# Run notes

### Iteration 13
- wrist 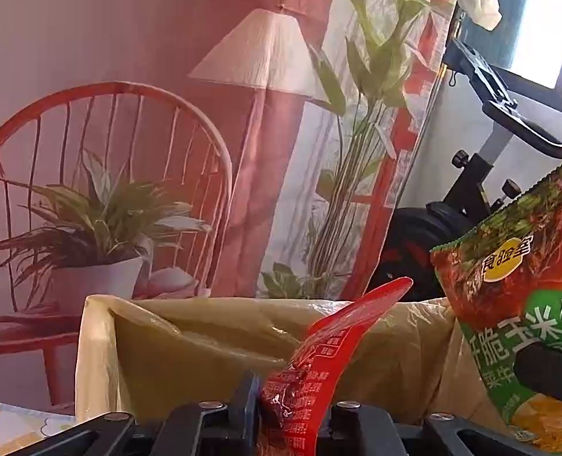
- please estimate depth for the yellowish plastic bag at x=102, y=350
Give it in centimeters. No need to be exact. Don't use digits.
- twenty-one centimetres

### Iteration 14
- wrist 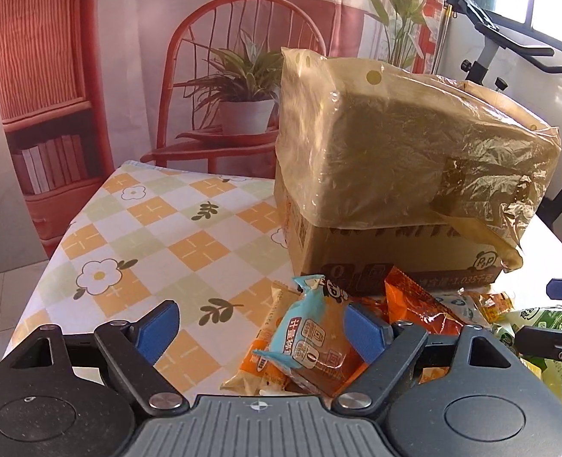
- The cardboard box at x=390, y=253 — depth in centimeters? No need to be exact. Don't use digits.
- thirty-one centimetres
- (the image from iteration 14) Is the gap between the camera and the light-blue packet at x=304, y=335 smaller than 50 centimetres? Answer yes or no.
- yes
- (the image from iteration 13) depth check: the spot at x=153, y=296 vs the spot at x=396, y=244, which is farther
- the spot at x=396, y=244
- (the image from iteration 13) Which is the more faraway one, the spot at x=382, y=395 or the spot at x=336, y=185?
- the spot at x=336, y=185
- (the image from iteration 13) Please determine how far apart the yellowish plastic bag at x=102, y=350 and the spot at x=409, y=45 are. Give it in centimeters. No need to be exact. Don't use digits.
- eighty-one centimetres
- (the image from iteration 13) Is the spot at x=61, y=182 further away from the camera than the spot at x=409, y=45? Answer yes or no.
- no
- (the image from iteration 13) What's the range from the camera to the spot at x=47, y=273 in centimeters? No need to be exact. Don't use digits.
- fifty-one centimetres
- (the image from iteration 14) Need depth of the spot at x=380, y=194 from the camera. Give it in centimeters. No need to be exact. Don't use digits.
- twenty-six centimetres
